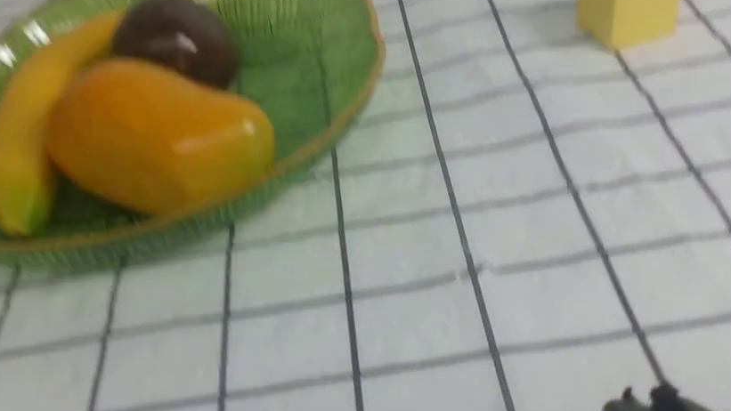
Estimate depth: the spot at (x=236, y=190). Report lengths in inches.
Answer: I'd estimate 12.2 inches.
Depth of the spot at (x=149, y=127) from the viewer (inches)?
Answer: Close to 12.2 inches.
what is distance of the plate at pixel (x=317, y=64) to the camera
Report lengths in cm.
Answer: 42.4 centimeters, roughly.
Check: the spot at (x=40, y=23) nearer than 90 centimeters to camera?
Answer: Yep.
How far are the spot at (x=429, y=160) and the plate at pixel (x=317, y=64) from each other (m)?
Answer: Roughly 0.100 meters in a straight line.
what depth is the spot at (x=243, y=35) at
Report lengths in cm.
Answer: The camera is 45.5 centimeters from the spot at (x=243, y=35).
